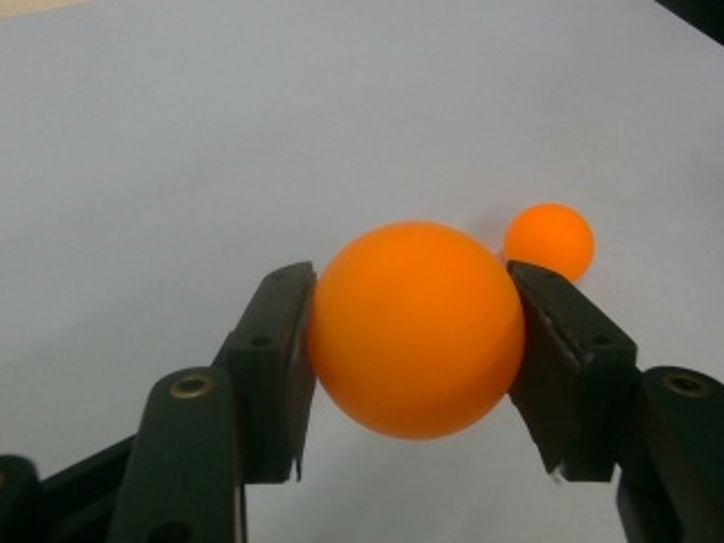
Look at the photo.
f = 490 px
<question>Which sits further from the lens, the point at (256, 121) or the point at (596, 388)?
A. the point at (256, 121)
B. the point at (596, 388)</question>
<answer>A</answer>
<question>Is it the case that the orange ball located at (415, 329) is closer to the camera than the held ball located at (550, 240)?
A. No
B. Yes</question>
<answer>B</answer>
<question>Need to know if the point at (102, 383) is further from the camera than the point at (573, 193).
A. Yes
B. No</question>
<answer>B</answer>
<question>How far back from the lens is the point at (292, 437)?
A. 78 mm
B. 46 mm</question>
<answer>A</answer>
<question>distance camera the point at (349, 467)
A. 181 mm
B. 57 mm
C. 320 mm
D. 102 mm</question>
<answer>A</answer>
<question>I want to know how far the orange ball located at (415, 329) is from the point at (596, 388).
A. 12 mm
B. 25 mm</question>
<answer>B</answer>
